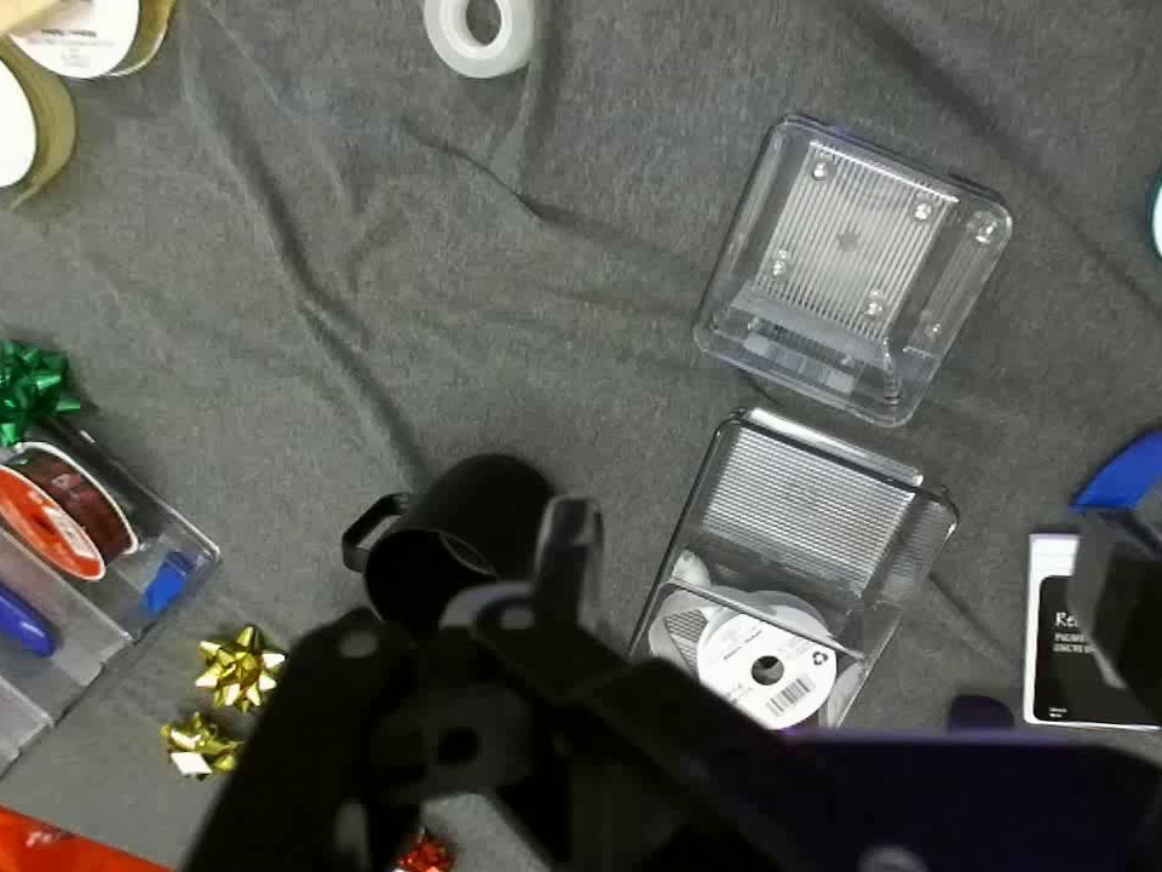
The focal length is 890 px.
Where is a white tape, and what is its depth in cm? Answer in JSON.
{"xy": [476, 61], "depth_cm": 43.9}
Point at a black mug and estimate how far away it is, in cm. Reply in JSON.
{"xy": [488, 495], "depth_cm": 49.9}
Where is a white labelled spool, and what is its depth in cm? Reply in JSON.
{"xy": [740, 660], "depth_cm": 55.2}
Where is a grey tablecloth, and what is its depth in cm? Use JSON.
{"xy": [584, 292], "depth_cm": 49.3}
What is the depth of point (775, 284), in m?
0.442
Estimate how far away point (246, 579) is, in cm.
64.1
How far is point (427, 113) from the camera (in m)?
0.470
